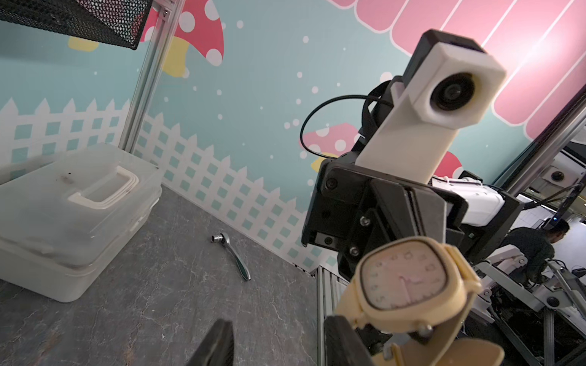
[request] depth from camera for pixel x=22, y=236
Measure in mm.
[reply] About 318mm.
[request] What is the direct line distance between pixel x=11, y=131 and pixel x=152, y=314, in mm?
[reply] Roughly 427mm.
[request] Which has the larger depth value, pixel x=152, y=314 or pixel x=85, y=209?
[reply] I'd go with pixel x=152, y=314.
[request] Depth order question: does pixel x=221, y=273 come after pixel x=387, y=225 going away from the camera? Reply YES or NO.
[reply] YES
